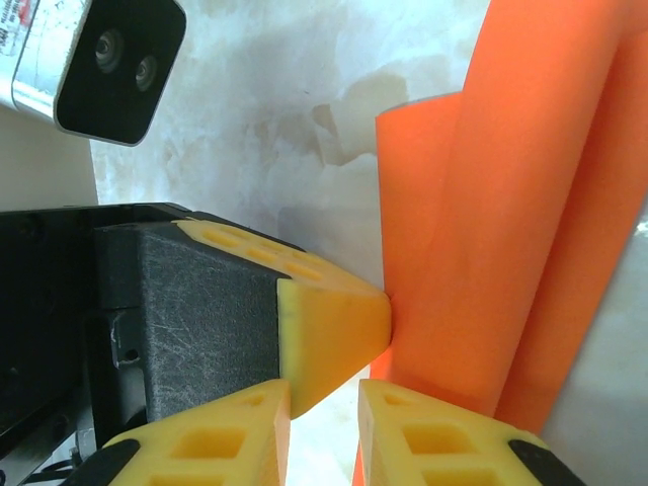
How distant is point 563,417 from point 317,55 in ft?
0.411

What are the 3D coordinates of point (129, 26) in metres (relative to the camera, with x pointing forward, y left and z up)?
(0.086, 0.043, 0.048)

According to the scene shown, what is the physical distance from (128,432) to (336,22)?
0.411 feet

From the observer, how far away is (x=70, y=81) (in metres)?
0.082

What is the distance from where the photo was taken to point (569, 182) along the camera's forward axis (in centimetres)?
6.8

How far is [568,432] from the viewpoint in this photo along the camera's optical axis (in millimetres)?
84

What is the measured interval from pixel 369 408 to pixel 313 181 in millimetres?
83

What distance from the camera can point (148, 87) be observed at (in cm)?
10.3

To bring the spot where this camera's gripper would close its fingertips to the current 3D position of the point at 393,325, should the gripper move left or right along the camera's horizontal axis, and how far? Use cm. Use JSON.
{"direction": "right", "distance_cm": 1.8}

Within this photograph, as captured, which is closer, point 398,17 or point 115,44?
point 115,44

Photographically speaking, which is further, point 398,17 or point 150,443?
point 398,17

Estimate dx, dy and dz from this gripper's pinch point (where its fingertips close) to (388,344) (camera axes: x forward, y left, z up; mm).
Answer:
(13, -16, 9)

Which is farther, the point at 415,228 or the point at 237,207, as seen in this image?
the point at 237,207

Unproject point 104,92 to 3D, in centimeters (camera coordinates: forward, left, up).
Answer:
(9.1, 5.1, 3.6)

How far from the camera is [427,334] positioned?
0.089m

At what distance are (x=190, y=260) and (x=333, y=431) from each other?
0.281 feet

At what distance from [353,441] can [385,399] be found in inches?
2.43

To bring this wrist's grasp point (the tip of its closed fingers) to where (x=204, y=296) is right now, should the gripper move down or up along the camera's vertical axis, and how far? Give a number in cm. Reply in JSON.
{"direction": "up", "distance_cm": 2.5}

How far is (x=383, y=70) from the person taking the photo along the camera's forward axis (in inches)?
4.51

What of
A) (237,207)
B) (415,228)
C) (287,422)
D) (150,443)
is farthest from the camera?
(237,207)

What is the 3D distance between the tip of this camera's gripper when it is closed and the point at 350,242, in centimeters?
5.1

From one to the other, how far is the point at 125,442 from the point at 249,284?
35 mm

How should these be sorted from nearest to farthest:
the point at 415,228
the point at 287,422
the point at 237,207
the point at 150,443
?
the point at 150,443, the point at 287,422, the point at 415,228, the point at 237,207

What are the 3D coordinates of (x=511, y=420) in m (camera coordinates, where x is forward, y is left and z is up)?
(0.091, -0.043, -0.040)

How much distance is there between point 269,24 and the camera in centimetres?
15.3

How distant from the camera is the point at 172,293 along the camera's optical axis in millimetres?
90

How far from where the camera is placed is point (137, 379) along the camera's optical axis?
98 mm
